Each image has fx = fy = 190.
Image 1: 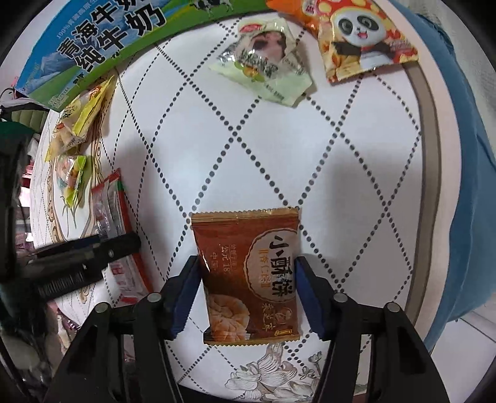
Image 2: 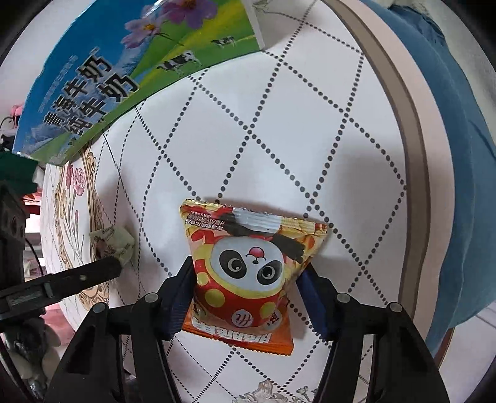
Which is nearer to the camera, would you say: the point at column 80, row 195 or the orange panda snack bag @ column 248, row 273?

The orange panda snack bag @ column 248, row 273 is nearer.

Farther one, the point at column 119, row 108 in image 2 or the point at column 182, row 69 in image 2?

That's the point at column 119, row 108 in image 2.

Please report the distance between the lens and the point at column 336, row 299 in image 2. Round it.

Maybe 7 centimeters.

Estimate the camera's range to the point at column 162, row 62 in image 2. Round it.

About 11 centimeters from the camera.

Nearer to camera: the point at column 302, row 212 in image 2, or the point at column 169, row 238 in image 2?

Closer: the point at column 302, row 212 in image 2

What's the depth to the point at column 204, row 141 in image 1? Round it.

About 11 centimeters.

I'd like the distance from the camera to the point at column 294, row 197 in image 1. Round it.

The camera is 10 centimeters from the point at column 294, row 197 in image 1.

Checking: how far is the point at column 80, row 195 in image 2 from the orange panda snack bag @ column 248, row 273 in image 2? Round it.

Somewhere around 25 centimeters.

